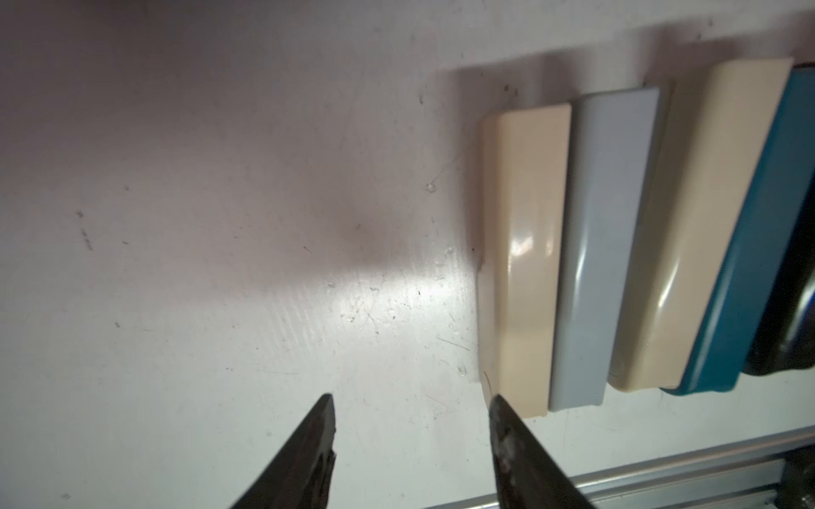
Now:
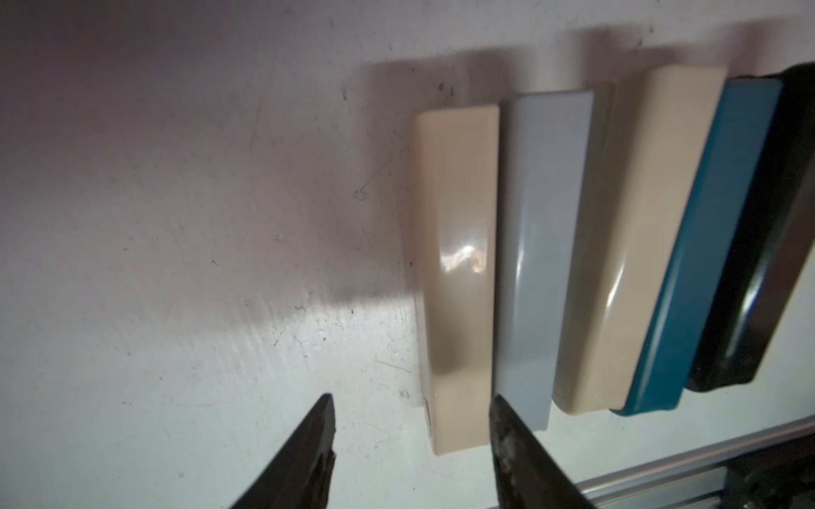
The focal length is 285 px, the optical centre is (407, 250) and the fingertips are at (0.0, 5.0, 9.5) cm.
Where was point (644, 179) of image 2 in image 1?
[705, 169]
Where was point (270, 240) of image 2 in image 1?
[352, 228]
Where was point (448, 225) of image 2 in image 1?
[519, 217]
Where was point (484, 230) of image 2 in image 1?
[551, 222]
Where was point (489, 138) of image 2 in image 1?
[561, 136]
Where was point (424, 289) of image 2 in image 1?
[492, 276]
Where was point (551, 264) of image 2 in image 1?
[612, 251]
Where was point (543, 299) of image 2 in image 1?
[603, 283]
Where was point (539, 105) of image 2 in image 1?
[608, 104]
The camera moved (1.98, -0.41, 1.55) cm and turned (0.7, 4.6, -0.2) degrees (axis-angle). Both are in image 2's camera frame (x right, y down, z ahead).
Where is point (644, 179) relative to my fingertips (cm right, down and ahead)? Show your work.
In image 1: (705, 169)
Lens distortion: small, but non-square pixels can throw off triangulation
Depth ≈ 10.0 cm
Right of the camera ≈ 8.3 cm
Down from the camera ≈ -2.3 cm
Offset = (right, down, depth) − fingertips = (8.3, -2.3, 10.0) − (0.0, 5.0, 9.5) = (8.3, -7.3, 0.5) cm
Is that point where the fingertips would close? no
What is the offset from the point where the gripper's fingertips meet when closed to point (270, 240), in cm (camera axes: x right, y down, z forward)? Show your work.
In image 1: (352, 228)
Lens distortion: small
Corrected for the turn = (352, 228) rotated by (-0.7, -4.6, 0.2) degrees = (328, 231)
Shift in x = 328 − 270 = 58 px
Pixels from centre = 328 − 407 = -79 px
Depth = (focal length × move right − pixels from centre × move ahead) ÷ shift = (285 × 1.98 − (-79) × 1.55) ÷ 58 = (564.3 − (-122.45)) ÷ 58 = 686.75 ÷ 58 = 11.8 cm
Right of the camera = (x − centre x) × depth ÷ focal length = (270 − 407) × 11.8 ÷ 285 = -5.7 cm
Down from the camera = (y − centre y) × depth ÷ focal length = (240 − 250) × 11.8 ÷ 285 = -0.4 cm
Offset = (right, down, depth) − fingertips = (-5.7, -0.4, 11.8) − (0.0, 5.0, 9.5) = (-5.7, -5.4, 2.3) cm
Is that point where the fingertips would close? no
